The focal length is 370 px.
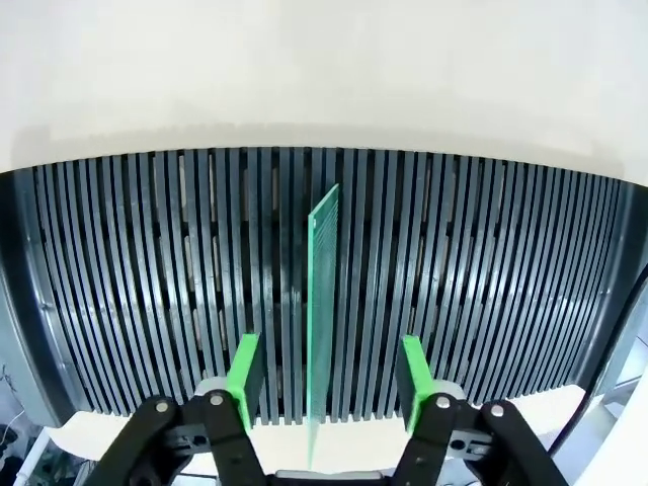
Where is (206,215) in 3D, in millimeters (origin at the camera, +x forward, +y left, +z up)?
(177, 60, 19)

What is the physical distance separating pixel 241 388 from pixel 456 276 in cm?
14.5

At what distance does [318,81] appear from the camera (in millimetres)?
182

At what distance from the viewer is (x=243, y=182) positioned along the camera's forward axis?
0.588 ft

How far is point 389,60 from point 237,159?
0.332ft

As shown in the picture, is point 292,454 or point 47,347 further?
point 292,454

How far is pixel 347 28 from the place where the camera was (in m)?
0.173

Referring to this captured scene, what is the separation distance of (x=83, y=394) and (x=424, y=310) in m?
0.242

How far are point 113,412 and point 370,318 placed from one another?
210mm

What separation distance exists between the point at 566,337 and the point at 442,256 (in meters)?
0.138

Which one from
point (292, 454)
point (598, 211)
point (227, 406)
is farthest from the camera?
point (292, 454)

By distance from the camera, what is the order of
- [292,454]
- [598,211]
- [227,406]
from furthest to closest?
1. [292,454]
2. [598,211]
3. [227,406]

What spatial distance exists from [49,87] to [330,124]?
0.180 metres

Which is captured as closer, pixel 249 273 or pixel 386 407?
pixel 249 273

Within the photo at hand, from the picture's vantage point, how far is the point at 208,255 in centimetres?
18.4

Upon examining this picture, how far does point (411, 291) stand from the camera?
0.671 feet

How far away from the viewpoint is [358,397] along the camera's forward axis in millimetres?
227

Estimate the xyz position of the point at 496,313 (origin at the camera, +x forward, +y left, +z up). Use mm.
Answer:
(215, -112, -39)

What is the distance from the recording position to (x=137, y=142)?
0.182m

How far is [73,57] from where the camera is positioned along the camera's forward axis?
0.158m

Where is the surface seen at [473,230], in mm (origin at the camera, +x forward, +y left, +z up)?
(198, -87, 13)

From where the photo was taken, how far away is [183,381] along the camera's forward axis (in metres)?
0.213
